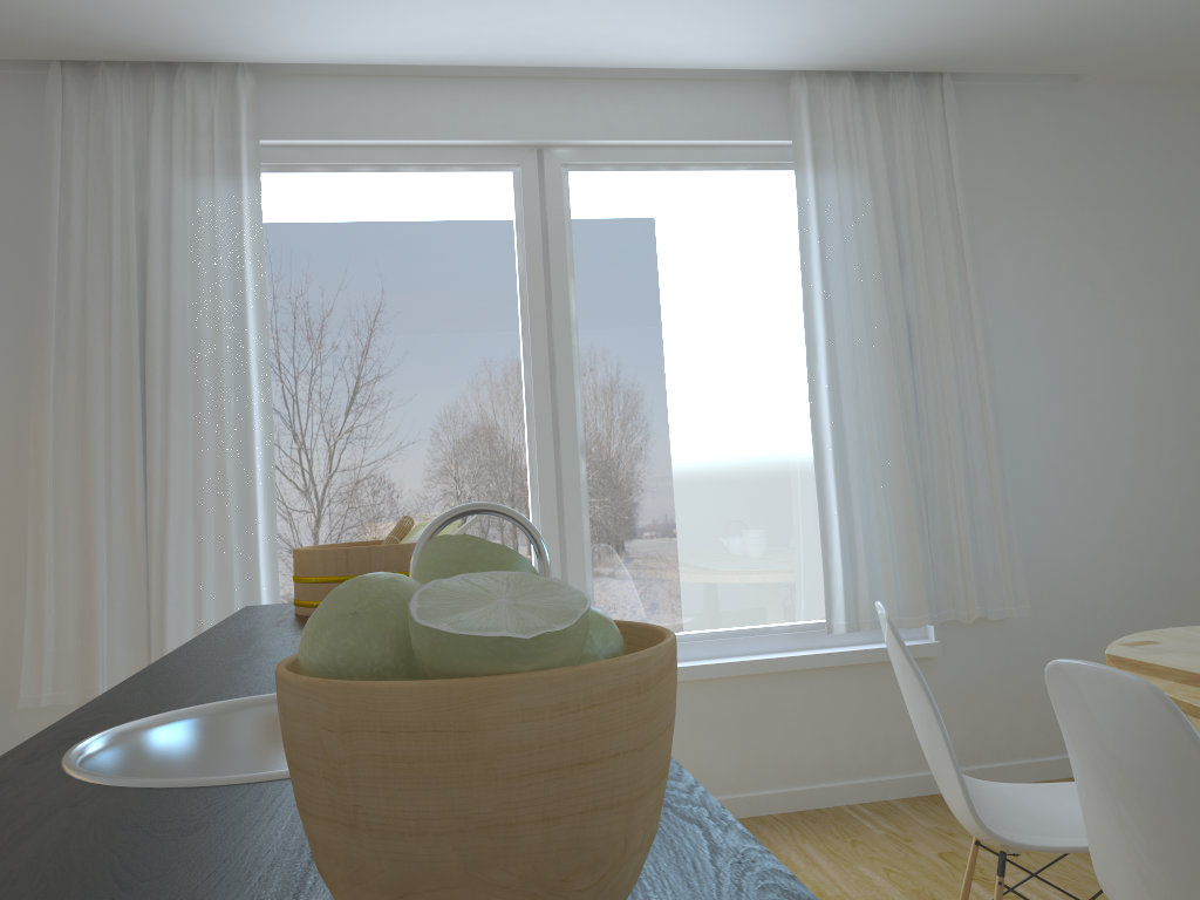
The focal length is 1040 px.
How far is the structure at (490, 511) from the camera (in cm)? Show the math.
Endpoints: (409, 564), (550, 564)
True span ≈ 14.5 cm
Apparent span = 550 - 409 = 141 px
Depth = focal length * true span / apparent span = 1040 * 14.5 / 141 = 107.0 cm
